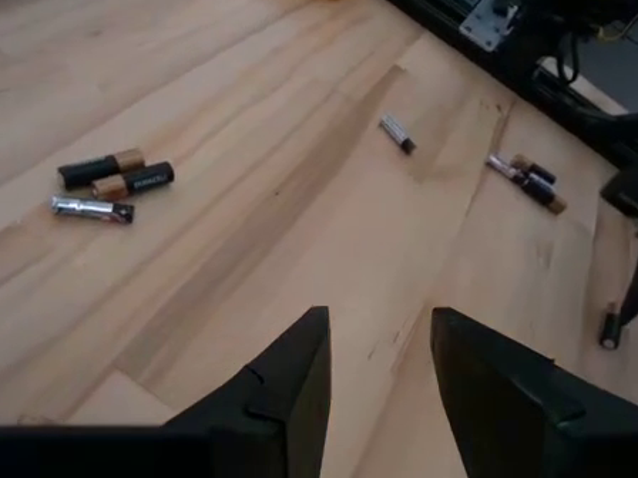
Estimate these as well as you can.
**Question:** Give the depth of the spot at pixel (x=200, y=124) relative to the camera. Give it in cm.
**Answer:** 34.7 centimeters

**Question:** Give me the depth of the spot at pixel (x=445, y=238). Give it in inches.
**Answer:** 14.9 inches

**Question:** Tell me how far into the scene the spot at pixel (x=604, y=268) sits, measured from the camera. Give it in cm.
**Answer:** 44.2 centimeters

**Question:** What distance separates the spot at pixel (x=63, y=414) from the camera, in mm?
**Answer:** 216 millimeters

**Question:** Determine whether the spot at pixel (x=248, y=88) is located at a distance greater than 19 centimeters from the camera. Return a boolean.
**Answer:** true

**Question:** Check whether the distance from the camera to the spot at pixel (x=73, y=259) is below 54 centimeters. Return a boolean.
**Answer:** true

